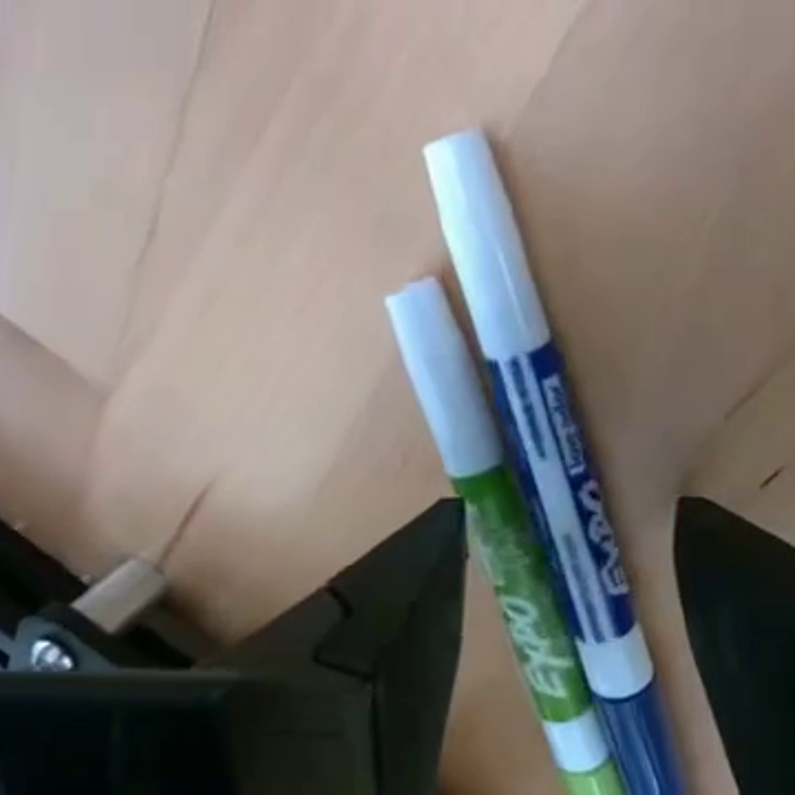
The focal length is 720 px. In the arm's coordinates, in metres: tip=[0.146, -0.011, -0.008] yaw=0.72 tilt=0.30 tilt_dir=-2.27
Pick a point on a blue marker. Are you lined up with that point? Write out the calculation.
Blue marker: at (548, 509)
Going straight down, the gripper lands at: (552, 522)
Offset right in the picture ≈ 0.000 m
Offset up in the picture ≈ 0.003 m
Picture right, in the arm's axes = (cos(yaw), sin(yaw)) = (cos(0.72), sin(0.72)) = (0.752, 0.659)
Picture up, in the arm's axes = (-sin(yaw), cos(yaw)) = (-0.659, 0.752)
Move = offset right × picture right + offset up × picture up = 0.000 × (0.752, 0.659) + 0.003 × (-0.659, 0.752) = (-0.002, 0.002) m
Goal = tip + move = (0.146, -0.011) + (-0.002, 0.002) = (0.144, -0.009) m
Distance to move = √((-0.002)² + 0.002²) = 0.003 m
Lined up (within 0.02 m)? 0.003 < 0.02, so yes
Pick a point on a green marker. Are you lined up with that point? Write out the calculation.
Green marker: at (511, 579)
Going straight down, the gripper lands at: (552, 522)
Offset right in the picture ≈ -0.007 m
Offset up in the picture ≈ -0.013 m
Picture right, in the arm's axes = (cos(yaw), sin(yaw)) = (cos(0.72), sin(0.72)) = (0.752, 0.659)
Picture up, in the arm's axes = (-sin(yaw), cos(yaw)) = (-0.659, 0.752)
Move = offset right × picture right + offset up × picture up = -0.007 × (0.752, 0.659) + (-0.013) × (-0.659, 0.752) = (0.003, -0.014) m
Goal = tip + move = (0.146, -0.011) + (0.003, -0.014) = (0.149, -0.025) m
Distance to move = √(0.003² + (-0.014)²) = 0.014 m
Lined up (within 0.02 m)? 0.014 < 0.02, so yes
